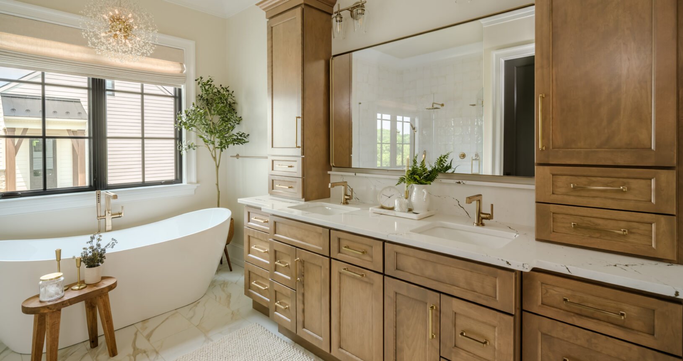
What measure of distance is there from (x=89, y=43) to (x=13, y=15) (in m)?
0.81

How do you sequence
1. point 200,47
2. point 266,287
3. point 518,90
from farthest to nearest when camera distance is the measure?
point 200,47 > point 266,287 > point 518,90

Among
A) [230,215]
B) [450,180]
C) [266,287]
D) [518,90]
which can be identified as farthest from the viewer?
[230,215]

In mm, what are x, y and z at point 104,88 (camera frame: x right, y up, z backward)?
(-2196, 849, -3160)

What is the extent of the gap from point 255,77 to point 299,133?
1247 mm

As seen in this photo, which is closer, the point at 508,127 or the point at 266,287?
the point at 508,127

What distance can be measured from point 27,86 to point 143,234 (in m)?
1.51

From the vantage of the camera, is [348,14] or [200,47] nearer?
[348,14]

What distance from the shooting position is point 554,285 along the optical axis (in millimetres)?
1233

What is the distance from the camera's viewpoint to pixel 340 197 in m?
2.78

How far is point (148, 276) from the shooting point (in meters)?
2.52

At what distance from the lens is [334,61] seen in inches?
107

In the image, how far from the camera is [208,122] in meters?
3.45

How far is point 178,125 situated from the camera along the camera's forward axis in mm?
3438

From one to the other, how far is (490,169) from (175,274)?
240 cm

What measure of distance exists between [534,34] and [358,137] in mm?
1359

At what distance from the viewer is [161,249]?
8.27 feet

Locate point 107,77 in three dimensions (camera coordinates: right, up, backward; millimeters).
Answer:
(-2125, 932, -3090)

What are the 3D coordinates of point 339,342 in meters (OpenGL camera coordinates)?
(-0.01, -0.93, -1.95)

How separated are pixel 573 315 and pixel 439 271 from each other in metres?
0.49

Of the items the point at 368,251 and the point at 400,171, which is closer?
the point at 368,251

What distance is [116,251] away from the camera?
2387 millimetres

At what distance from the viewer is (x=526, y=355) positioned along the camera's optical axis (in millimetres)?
1303
